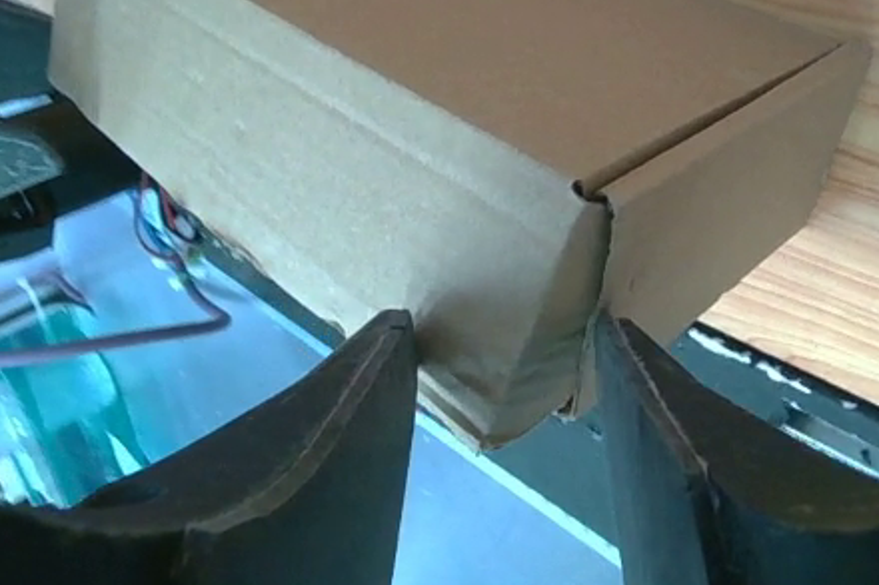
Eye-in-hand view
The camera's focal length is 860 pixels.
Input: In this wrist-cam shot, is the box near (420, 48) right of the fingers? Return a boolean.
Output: false
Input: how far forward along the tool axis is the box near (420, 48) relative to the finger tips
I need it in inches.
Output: 1.8
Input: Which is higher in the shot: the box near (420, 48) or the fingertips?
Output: the box near (420, 48)
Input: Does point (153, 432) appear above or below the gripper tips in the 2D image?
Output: below
